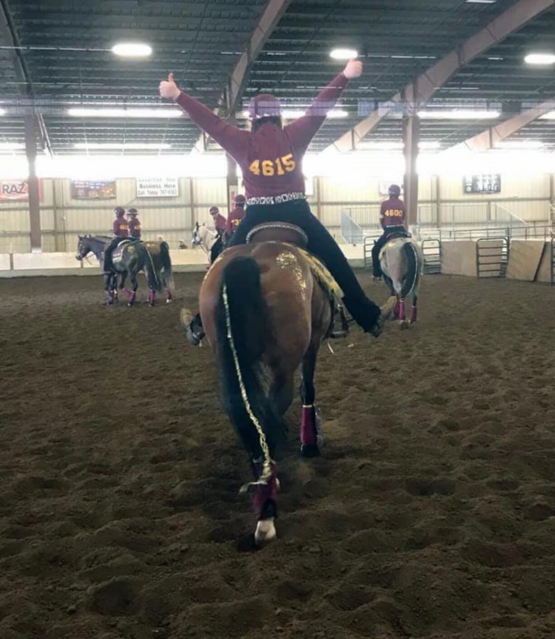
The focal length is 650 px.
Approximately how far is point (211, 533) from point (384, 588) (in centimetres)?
99

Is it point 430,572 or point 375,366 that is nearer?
point 430,572

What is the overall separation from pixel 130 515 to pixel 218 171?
3296 centimetres

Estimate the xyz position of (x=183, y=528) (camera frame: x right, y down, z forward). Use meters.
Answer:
(-0.49, 1.10, 3.40)

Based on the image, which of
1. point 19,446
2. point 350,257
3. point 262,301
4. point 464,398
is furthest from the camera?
point 350,257

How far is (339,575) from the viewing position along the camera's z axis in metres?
2.86

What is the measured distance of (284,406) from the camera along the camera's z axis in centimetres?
334

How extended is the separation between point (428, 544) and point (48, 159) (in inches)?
1323

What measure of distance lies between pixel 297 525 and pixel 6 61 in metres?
20.2

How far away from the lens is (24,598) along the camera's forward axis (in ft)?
8.91

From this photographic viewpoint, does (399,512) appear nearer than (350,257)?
Yes

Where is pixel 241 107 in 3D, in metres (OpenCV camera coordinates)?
(-1.28, -7.54, 22.97)

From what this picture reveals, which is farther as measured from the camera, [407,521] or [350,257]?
[350,257]

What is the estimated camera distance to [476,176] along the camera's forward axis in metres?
38.3

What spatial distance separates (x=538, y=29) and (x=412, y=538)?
18.6 metres

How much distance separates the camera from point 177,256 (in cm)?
2592

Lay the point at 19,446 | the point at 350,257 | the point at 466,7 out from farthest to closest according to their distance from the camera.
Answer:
the point at 350,257 > the point at 466,7 > the point at 19,446

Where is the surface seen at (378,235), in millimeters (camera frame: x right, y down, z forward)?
(4697, -3927, 30156)

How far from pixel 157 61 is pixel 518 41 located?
35.5 feet

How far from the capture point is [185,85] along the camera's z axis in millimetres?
22656

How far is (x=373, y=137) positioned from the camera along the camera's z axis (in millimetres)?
32688

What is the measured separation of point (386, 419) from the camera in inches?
209

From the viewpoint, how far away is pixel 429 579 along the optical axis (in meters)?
2.79
